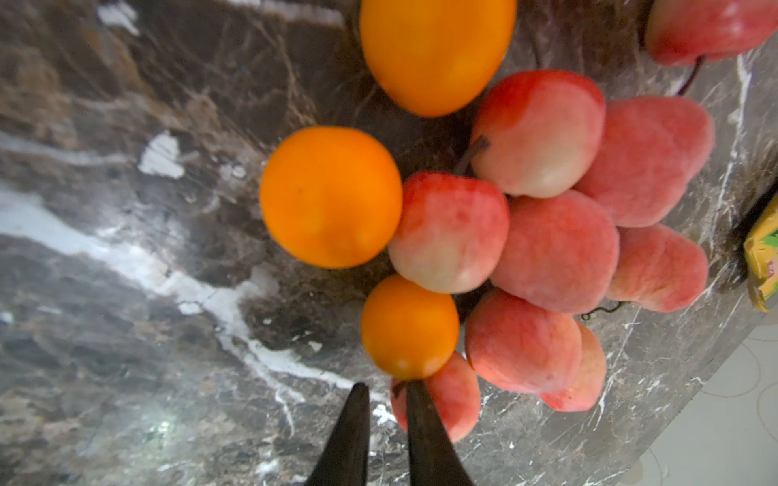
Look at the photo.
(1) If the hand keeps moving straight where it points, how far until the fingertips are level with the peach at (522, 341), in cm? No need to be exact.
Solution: around 1 centimeter
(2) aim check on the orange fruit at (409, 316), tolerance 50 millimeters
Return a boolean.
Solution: true
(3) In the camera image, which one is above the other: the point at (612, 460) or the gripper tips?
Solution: the gripper tips
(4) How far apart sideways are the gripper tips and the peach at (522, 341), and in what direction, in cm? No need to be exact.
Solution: right by 5 centimeters
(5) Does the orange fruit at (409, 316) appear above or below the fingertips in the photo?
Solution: above
